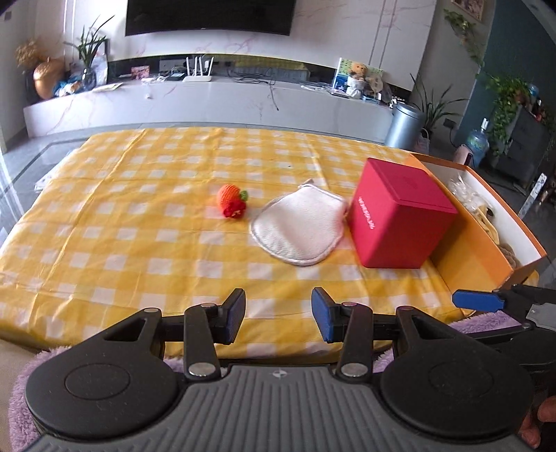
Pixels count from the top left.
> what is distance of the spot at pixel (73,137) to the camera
137.2 centimetres
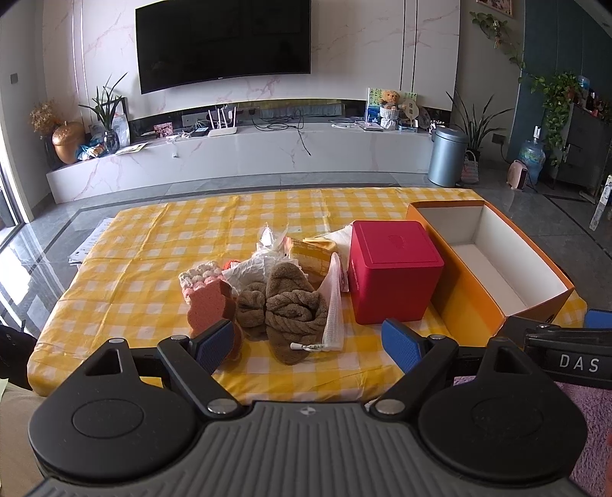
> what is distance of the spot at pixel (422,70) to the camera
169.0 centimetres
